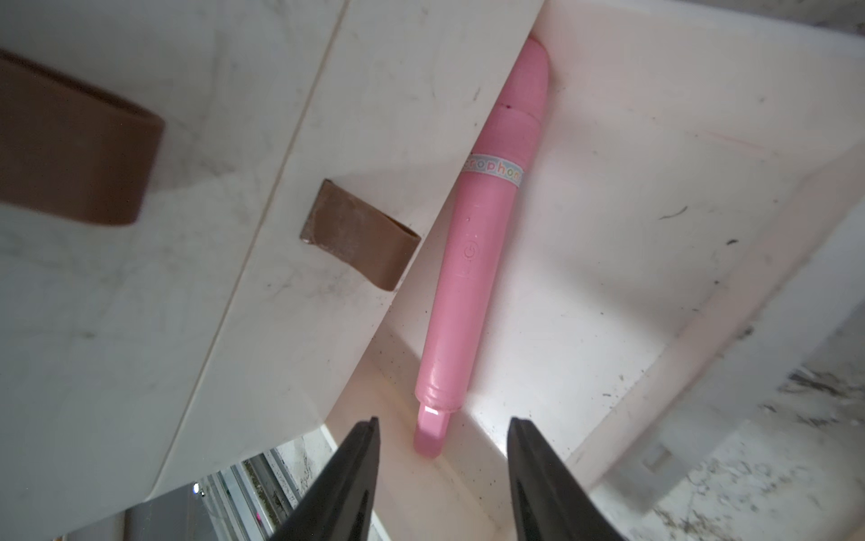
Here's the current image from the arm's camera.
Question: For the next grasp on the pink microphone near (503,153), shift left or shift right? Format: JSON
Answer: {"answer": "right"}

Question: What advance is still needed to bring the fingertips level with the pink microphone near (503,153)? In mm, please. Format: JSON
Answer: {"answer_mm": 109}

